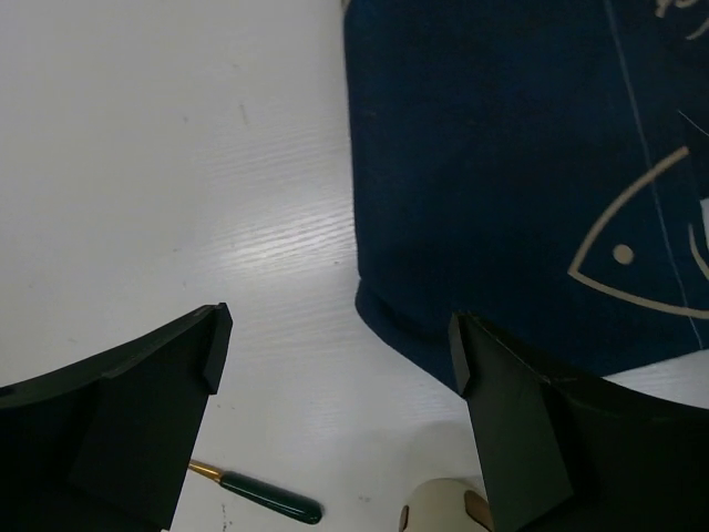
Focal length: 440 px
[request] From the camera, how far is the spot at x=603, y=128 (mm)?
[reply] approximately 245 mm
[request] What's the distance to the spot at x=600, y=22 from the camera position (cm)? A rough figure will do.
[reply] approximately 24 cm
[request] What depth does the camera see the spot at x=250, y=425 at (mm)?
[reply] approximately 334 mm
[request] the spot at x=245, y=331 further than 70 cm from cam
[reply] no
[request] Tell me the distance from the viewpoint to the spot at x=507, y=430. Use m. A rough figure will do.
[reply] approximately 0.10 m
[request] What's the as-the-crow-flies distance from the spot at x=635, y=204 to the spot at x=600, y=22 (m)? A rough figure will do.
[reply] approximately 0.10 m
